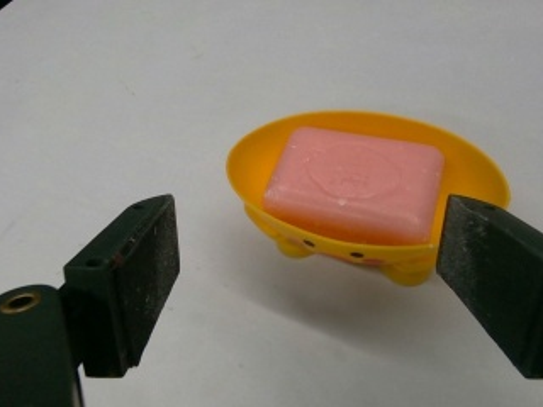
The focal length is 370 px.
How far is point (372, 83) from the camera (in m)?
0.281
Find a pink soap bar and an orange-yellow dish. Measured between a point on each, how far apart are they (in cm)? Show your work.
Pink soap bar: pixel (353, 183), depth ≈ 16.9 cm
Orange-yellow dish: pixel (474, 178), depth ≈ 16.8 cm
Offset in the image plane ≈ 5.5 cm
Depth offset = 16.9 - 16.8 = 0.1 cm
Total distance = √(offset in the image plane² + depth offset²) = √(5.5² + 0.1²) = 5.5 cm
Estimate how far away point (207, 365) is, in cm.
18.8
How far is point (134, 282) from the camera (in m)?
0.075
